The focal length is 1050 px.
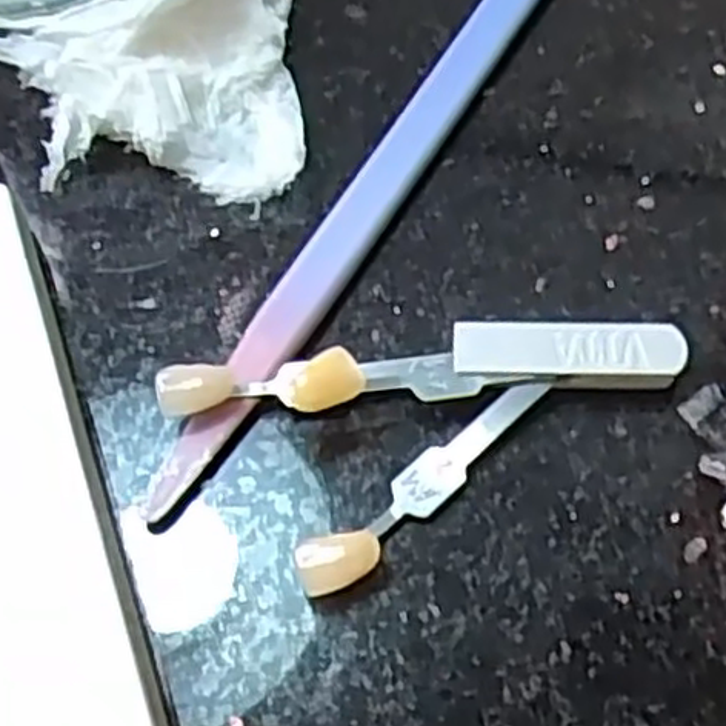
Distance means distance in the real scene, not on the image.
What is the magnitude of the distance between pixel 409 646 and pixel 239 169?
9.0 centimetres

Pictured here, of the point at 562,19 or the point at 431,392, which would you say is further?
the point at 562,19

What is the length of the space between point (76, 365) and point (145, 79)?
0.174 ft

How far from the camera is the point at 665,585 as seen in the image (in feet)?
0.470

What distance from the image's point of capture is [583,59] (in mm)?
194

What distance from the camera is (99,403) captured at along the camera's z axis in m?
0.165

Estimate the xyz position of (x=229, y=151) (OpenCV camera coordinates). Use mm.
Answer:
(-24, -38, 188)

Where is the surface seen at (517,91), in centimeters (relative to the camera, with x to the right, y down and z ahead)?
(2.8, -5.0, 19.1)

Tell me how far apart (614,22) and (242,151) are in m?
0.075

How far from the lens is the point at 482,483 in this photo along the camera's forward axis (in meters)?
0.153

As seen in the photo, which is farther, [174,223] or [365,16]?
[365,16]

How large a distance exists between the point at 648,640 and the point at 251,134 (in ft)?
0.359

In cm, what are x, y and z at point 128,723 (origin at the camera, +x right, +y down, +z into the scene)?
(-2.9, 4.4, 12.8)

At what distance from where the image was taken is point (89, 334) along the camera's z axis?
0.171 meters

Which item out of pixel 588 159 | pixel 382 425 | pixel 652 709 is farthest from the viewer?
pixel 588 159

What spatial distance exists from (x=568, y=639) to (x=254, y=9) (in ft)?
0.408

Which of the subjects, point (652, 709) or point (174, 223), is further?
point (174, 223)

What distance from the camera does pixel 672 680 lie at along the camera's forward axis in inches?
5.39

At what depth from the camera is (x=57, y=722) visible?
0.128m

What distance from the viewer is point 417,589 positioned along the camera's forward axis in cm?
14.5

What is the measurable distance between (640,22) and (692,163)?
1.40 inches

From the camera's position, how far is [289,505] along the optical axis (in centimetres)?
15.3

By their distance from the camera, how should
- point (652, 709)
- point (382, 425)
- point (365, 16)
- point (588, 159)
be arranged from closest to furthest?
point (652, 709), point (382, 425), point (588, 159), point (365, 16)
